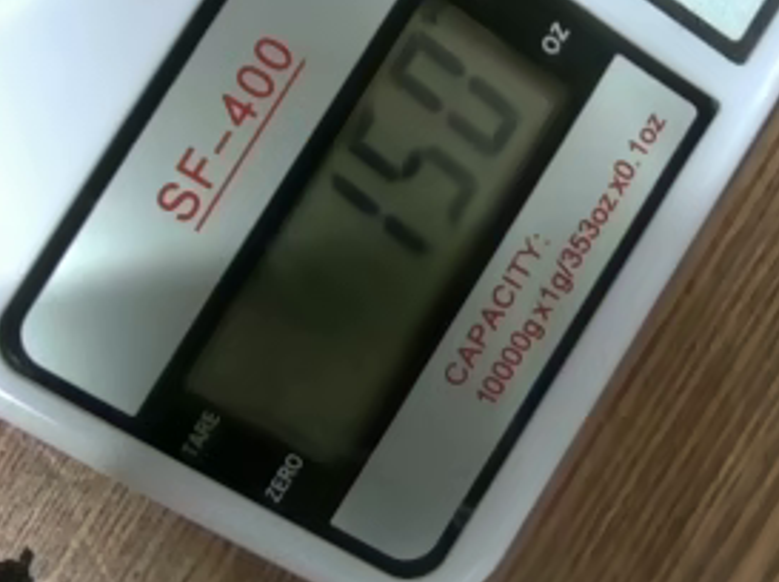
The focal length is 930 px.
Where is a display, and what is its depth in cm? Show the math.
Location: (318, 343)
Endpoints: (264, 429), (503, 44)
Apparent span = √((503 − 264)² + (429 − 44)²) = 453 px
Real span ≈ 5.1 cm
Distance from the camera = focal length × real span ÷ apparent span = 930 × 5.1 ÷ 453 = 10.5 cm
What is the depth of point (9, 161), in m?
0.097
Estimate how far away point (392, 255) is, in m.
0.105
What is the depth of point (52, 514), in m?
0.120
